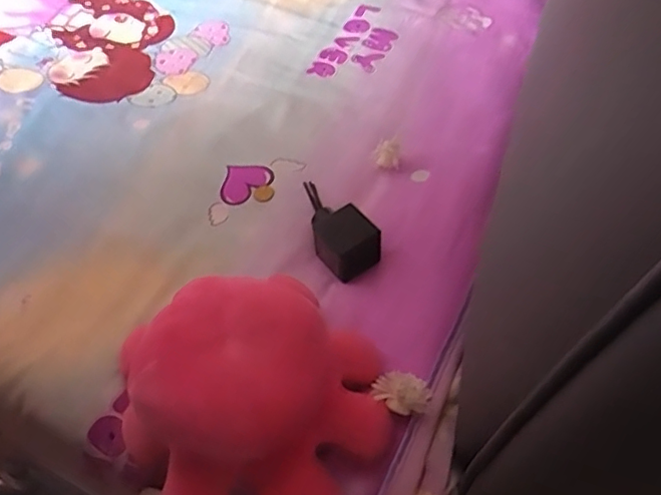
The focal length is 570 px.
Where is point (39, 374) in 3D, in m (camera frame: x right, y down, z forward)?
(-0.237, 0.103, 0.448)

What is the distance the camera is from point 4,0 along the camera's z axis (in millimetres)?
801

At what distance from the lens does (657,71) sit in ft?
1.99

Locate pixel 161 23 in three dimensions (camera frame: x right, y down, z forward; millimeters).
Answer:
(-231, -306, 790)

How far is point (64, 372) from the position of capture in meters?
0.45

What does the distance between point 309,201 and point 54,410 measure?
295 mm

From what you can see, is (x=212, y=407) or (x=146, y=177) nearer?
(x=212, y=407)

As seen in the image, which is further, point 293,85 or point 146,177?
point 293,85

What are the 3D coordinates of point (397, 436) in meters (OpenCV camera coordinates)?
(0.047, 0.132, 0.398)

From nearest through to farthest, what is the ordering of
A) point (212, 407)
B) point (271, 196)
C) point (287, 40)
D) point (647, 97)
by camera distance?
point (212, 407)
point (271, 196)
point (647, 97)
point (287, 40)

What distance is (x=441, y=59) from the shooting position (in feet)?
2.47

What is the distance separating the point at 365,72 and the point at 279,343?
484mm

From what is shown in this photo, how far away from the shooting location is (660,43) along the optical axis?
56.4 centimetres

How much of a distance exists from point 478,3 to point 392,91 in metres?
0.24

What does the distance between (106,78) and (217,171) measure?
0.750ft

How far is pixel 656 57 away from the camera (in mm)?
590

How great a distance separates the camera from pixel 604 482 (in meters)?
0.33

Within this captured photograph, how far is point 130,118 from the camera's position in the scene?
2.149ft

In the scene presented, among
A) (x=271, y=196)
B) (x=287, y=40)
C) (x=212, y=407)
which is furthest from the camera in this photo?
(x=287, y=40)

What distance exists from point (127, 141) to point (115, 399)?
0.31m

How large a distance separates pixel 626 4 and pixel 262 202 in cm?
37.2

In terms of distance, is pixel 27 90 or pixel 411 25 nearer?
pixel 27 90

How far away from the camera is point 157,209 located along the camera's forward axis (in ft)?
1.88
